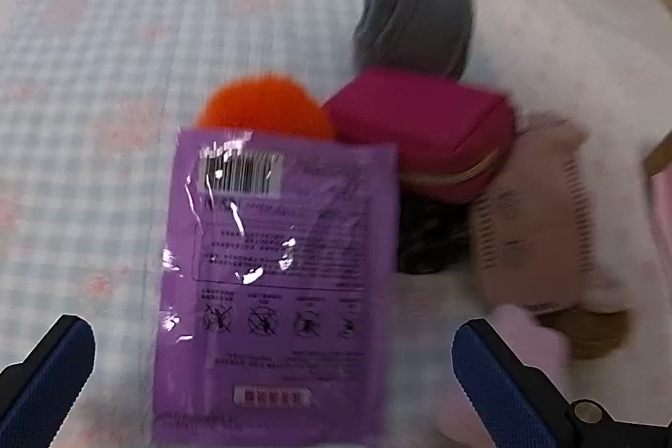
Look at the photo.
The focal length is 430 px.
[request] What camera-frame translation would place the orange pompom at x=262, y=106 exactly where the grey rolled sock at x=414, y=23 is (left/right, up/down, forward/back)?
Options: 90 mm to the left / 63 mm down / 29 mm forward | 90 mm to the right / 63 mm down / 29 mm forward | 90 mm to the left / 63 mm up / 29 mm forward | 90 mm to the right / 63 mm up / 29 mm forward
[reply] 90 mm to the right / 63 mm up / 29 mm forward
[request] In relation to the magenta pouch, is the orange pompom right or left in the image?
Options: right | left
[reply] left
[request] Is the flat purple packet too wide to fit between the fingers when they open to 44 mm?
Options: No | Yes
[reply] Yes
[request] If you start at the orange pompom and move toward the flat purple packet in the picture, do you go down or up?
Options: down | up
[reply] down
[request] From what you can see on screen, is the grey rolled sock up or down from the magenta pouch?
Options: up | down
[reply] up
